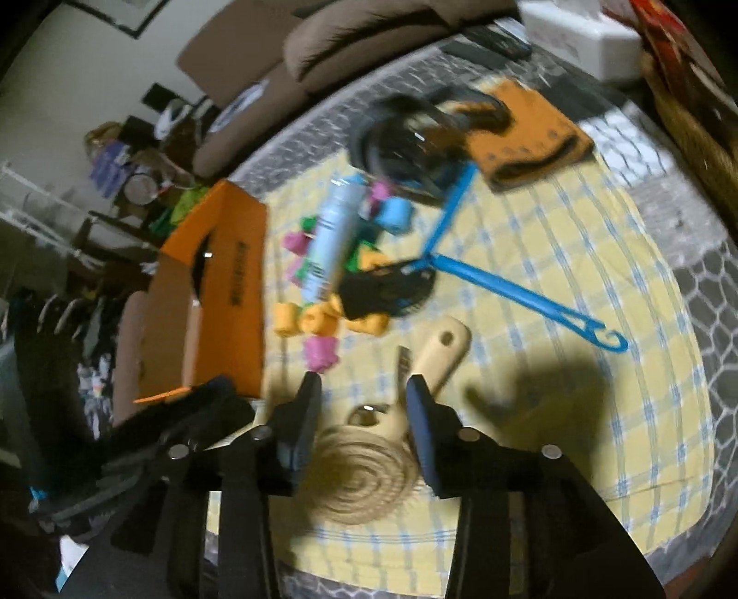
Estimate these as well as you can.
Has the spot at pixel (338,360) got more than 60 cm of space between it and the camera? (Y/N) N
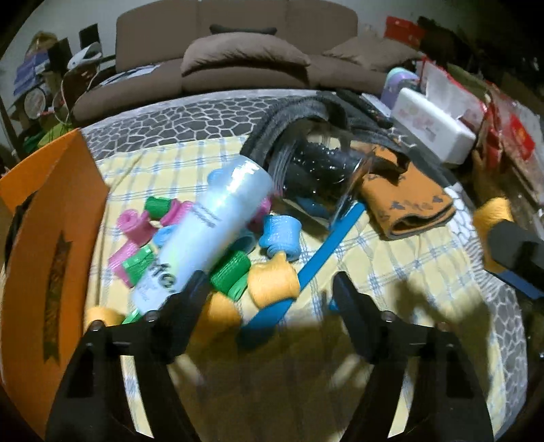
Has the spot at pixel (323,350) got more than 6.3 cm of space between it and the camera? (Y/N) Y
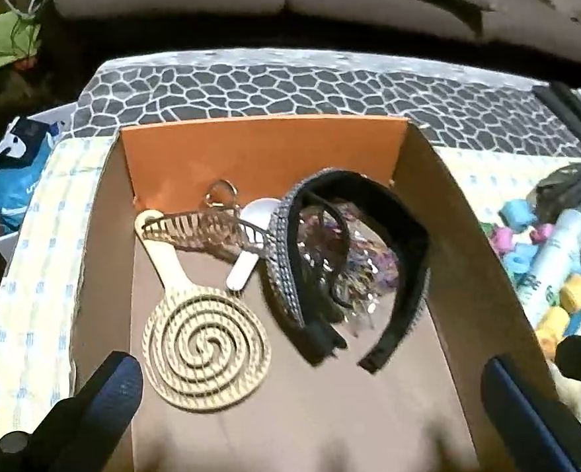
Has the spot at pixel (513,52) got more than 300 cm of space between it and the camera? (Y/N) N
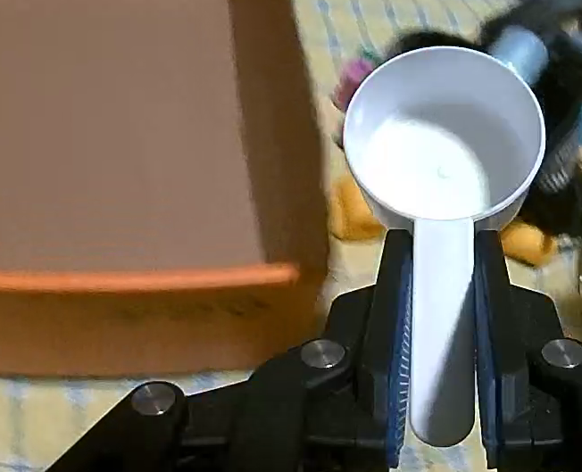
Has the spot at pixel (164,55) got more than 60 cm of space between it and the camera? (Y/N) N
